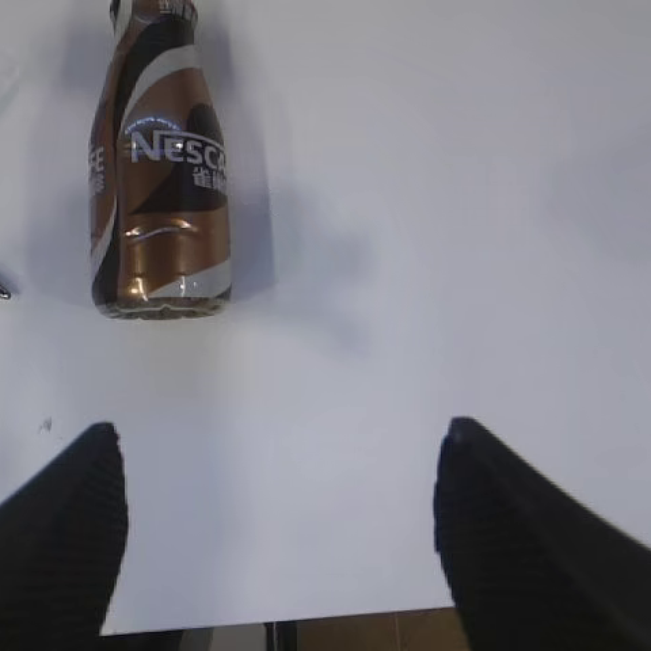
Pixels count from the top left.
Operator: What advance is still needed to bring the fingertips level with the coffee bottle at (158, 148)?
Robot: Around 6.4 in forward.
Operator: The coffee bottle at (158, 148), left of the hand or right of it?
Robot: Should be left.
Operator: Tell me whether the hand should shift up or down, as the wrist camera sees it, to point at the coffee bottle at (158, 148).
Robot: It's up.
